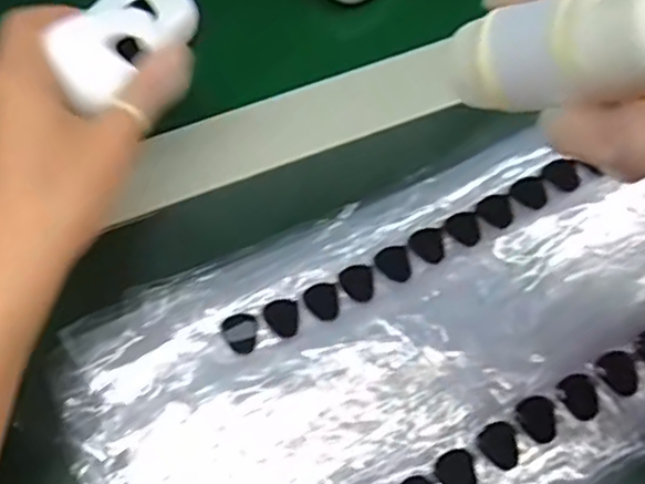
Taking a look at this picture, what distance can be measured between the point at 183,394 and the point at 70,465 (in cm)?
5.1

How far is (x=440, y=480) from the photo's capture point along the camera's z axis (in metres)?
0.283

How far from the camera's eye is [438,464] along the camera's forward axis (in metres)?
0.285

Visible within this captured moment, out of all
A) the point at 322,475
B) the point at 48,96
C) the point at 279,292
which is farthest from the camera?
the point at 279,292

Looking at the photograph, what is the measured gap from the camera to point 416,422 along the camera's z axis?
0.290m

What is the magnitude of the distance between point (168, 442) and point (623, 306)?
0.198 meters

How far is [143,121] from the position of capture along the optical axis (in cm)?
26.5

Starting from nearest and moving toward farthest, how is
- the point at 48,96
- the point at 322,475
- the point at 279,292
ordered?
the point at 48,96 < the point at 322,475 < the point at 279,292

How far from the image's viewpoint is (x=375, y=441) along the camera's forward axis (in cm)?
28.5

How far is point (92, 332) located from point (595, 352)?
0.691ft

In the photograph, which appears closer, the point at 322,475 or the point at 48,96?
the point at 48,96

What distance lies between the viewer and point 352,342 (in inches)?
11.87

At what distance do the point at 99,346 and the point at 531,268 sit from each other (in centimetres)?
19.0

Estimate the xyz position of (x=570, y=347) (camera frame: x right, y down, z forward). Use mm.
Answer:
(103, 43, 306)

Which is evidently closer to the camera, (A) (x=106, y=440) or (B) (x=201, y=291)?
(A) (x=106, y=440)

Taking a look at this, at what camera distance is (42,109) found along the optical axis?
24.6cm

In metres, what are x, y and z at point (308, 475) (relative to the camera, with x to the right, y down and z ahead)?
(-0.006, 0.090, 0.279)

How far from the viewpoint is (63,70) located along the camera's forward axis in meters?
0.267

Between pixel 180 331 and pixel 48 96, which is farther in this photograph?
pixel 180 331

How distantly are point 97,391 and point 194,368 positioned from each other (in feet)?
0.131

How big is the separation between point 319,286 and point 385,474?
0.265 ft

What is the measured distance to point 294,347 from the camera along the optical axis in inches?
11.77

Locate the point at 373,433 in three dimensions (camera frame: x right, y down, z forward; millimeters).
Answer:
(20, 75, 286)
